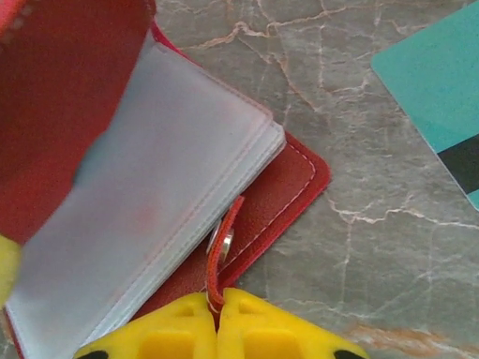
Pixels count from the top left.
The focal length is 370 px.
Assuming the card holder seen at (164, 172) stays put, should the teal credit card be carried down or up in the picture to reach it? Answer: down
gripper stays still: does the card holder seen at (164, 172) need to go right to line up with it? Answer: yes
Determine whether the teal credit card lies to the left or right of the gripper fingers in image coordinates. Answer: right
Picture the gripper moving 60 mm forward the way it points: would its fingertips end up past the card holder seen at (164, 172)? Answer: yes
